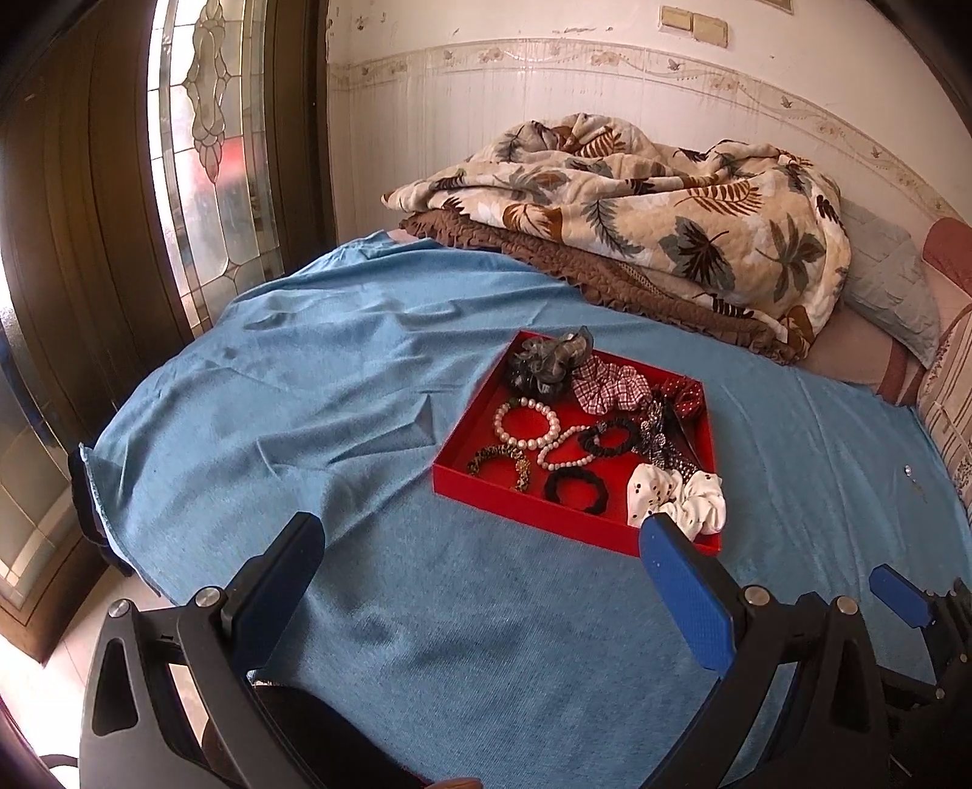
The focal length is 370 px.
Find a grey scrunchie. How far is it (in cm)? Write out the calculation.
Pixel: (547, 360)
Edges: (519, 392), (577, 330)
Apparent span = sqrt((577 - 519)^2 + (392 - 330)^2) = 85 px
Actual span ≈ 8.6 cm
Depth = focal length * actual span / apparent span = 370 * 8.6 / 85 = 37.4 cm
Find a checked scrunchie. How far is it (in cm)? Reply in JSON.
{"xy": [607, 383], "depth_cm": 37.3}
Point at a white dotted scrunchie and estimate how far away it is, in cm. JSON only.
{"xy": [678, 497], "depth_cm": 27.1}
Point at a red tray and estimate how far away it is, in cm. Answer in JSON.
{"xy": [486, 488], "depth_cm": 27.1}
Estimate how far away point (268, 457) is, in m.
0.298
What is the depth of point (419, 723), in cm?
16.2
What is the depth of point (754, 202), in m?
0.451
